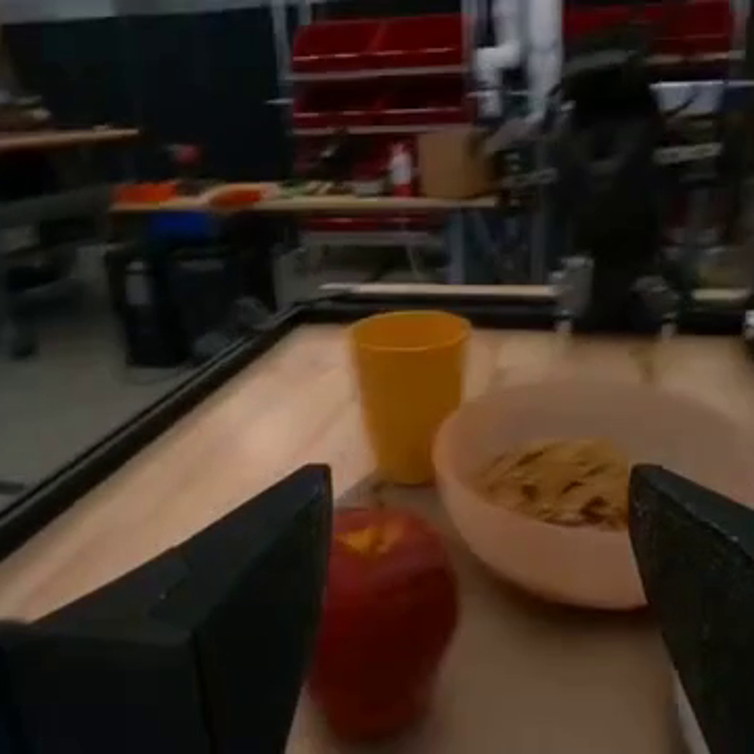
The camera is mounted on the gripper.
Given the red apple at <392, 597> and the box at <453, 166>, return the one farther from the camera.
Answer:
The farther one is the box.
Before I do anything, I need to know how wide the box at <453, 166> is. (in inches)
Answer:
It's about 11.1in across.
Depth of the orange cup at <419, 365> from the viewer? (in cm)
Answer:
The depth is 41.9cm.
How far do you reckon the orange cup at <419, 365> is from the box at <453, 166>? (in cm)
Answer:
I get 255.1cm.
